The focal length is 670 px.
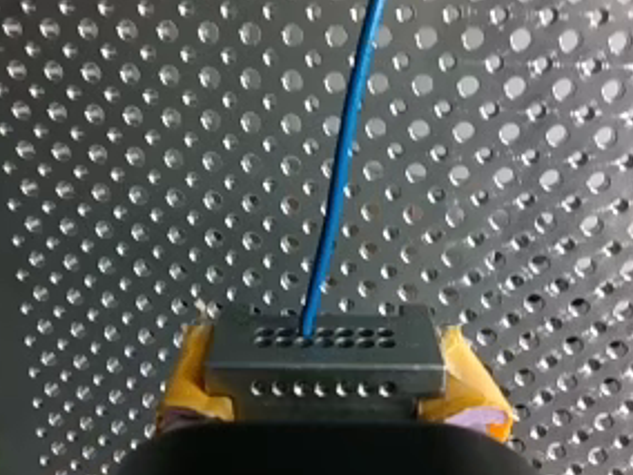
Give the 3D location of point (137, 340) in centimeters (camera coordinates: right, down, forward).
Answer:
(-9.9, 5.7, 37.0)

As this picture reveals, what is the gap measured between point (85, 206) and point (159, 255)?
0.05 meters

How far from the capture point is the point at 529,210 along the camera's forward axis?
0.31 meters

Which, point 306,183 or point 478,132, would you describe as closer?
point 478,132

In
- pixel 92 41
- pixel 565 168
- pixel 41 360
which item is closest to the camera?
pixel 565 168

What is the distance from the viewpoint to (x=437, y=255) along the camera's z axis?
1.066 feet

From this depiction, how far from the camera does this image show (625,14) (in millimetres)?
281

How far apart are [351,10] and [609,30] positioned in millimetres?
109

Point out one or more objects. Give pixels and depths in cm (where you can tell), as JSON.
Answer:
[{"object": "perforated table", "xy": [620, 192], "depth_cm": 30.1}, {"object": "connector", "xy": [326, 353]}]

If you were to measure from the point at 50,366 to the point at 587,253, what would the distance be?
0.970ft

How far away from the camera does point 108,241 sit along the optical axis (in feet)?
1.17

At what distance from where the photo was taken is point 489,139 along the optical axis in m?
0.30

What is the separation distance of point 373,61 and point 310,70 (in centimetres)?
2.9

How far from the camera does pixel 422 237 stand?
0.32 m

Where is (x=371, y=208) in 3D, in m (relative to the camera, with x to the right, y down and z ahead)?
(0.027, -0.014, 0.327)

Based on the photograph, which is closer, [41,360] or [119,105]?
[119,105]

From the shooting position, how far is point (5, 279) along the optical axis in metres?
0.37

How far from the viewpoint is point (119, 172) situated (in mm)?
347
